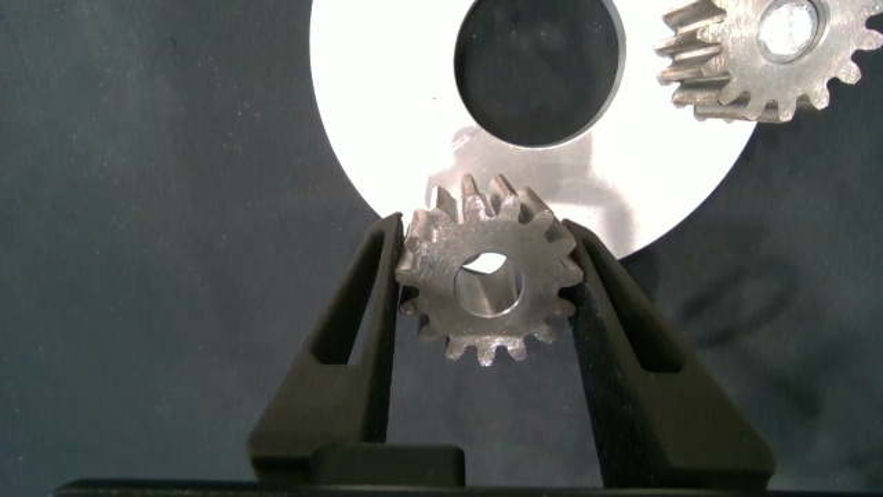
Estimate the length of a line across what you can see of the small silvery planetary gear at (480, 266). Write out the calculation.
Physical size ≈ 4.3 cm
Edges: (417, 210), (555, 333)
Size in the image = √((555 − 417)² + (333 − 210)²) = 185 px
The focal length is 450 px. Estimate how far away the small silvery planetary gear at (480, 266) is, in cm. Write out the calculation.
Distance from the camera = focal length × physical size ÷ size in the image = 450 × 4.3 ÷ 185 = 10.5 cm
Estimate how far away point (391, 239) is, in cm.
10.9
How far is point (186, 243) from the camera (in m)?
0.164
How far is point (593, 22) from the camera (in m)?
0.136
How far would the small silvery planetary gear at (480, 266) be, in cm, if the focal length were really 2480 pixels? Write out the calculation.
Distance from the camera = focal length × physical size ÷ size in the image = 2480 × 4.3 ÷ 185 = 57.6 cm
